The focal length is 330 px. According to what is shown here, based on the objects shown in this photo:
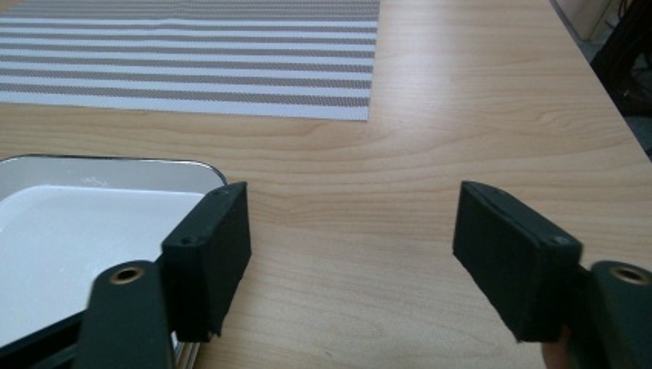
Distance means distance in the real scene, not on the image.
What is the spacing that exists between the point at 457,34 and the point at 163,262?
318 millimetres

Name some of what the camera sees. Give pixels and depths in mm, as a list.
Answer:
- tray [69, 231]: 178 mm

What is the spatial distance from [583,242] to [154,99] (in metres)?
0.298

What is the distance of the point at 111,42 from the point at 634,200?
438 millimetres

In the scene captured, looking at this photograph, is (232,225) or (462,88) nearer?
(232,225)

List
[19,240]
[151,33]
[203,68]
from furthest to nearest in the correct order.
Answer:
[151,33] → [203,68] → [19,240]

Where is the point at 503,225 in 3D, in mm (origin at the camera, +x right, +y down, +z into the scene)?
(42, 9, 77)

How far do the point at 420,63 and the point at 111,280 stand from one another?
0.270 m

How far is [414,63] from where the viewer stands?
275 mm

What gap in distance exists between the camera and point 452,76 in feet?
0.855

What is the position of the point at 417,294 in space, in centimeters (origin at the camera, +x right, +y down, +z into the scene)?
(4.3, 5.0, 15.3)

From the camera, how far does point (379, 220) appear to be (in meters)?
0.180

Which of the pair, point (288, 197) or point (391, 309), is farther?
point (288, 197)

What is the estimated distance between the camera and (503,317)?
0.077 metres

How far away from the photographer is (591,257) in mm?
160

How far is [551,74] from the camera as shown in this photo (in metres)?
0.255

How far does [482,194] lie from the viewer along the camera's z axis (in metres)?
0.089

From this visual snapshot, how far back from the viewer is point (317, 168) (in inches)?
8.13
